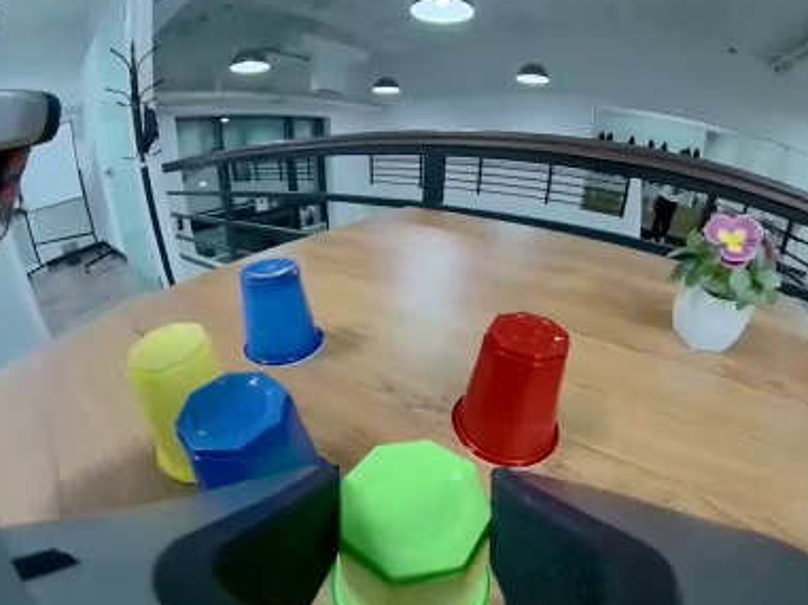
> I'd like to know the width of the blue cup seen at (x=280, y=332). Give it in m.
Approx. 0.053 m.
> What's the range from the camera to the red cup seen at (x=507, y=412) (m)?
Approx. 0.173 m.
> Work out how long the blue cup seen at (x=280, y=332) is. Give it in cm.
Approx. 8.7 cm.
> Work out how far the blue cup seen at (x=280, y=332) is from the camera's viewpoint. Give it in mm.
Approx. 256 mm.
